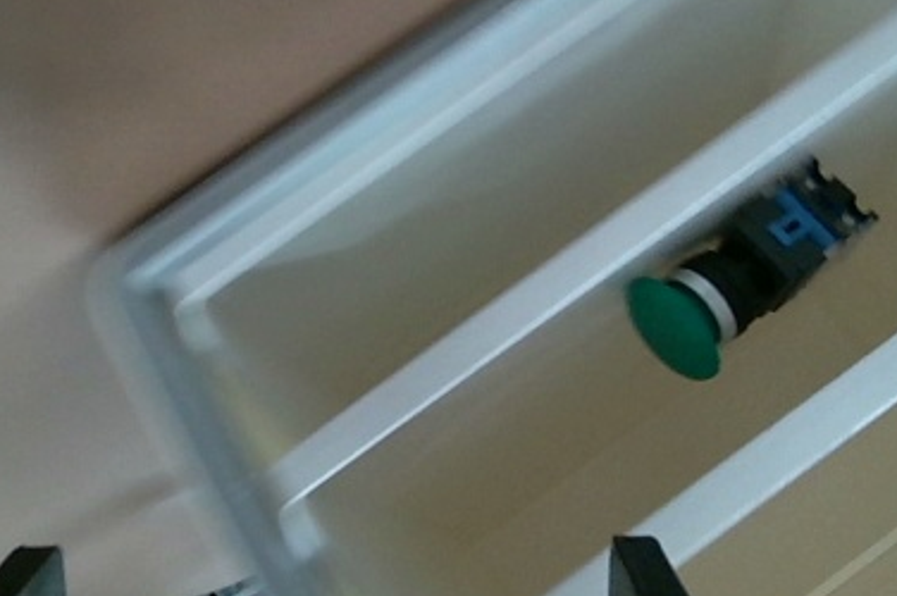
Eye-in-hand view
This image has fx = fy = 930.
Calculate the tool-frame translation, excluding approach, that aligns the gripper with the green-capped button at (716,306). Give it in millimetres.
right 109 mm, up 22 mm
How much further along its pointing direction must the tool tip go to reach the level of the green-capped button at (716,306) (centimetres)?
12.8 cm
